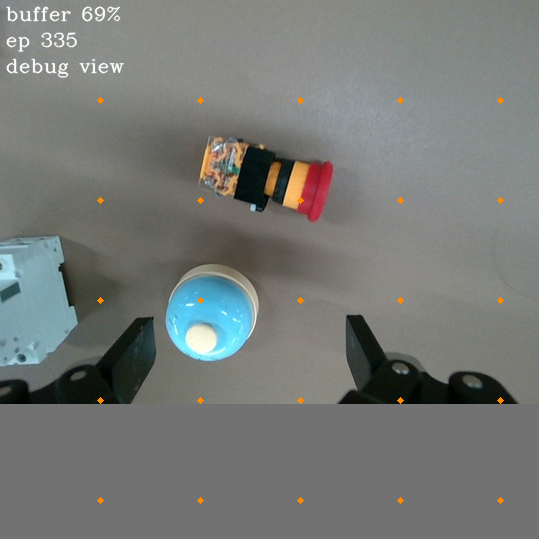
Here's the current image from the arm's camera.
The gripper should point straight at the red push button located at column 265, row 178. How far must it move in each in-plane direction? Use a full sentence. The sideways and vertical offset from the gripper's axis to the red push button located at column 265, row 178 is 0.8 cm to the right and 7.0 cm up.
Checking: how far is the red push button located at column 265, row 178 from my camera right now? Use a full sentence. Seen from the camera, the red push button located at column 265, row 178 lies at a depth of 19.1 cm.
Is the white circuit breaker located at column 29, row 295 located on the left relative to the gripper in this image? yes
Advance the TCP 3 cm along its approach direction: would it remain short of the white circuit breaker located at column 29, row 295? yes
